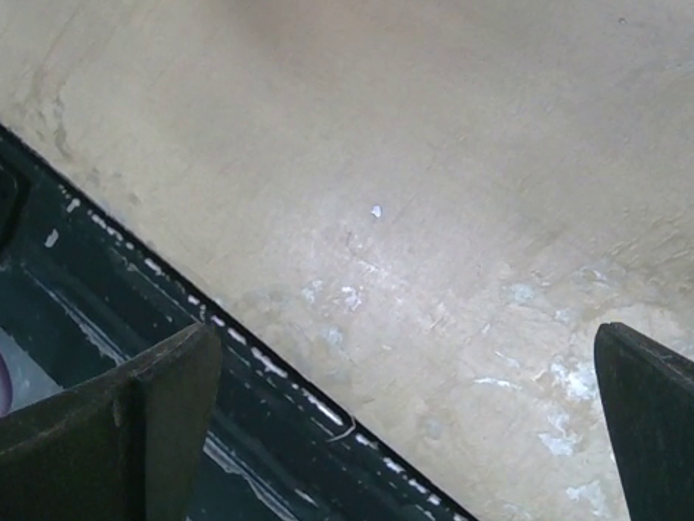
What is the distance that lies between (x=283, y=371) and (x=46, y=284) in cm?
18.4

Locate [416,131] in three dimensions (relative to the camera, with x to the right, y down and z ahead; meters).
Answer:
(0.034, -0.061, 0.305)

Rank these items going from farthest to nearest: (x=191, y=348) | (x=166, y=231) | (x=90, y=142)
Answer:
(x=90, y=142)
(x=166, y=231)
(x=191, y=348)

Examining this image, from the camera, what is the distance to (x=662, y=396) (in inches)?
4.13

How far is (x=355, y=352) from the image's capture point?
1.075ft

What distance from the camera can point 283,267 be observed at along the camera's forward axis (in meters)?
0.346

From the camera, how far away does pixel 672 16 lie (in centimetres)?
24.7

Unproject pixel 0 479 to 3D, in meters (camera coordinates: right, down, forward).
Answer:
(-0.038, 0.024, 0.074)

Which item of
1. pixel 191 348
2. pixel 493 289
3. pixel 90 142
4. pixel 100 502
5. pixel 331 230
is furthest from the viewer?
pixel 90 142

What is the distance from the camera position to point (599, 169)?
264 millimetres

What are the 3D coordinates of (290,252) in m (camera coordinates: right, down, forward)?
(-0.029, -0.004, 0.344)

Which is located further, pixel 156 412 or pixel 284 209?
pixel 284 209

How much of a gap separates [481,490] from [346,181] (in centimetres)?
16.5

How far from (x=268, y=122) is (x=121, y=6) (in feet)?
0.423

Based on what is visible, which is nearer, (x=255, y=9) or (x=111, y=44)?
(x=255, y=9)

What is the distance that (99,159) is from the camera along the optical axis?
40.9 cm

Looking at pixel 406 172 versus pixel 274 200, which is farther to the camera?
pixel 274 200

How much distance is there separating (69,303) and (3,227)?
2.79 inches

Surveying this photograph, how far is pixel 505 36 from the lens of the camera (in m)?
0.281

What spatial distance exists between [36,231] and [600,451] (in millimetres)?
368

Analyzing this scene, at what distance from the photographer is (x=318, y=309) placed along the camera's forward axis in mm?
337

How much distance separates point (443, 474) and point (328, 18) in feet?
0.767

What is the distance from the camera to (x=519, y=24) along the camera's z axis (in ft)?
0.912
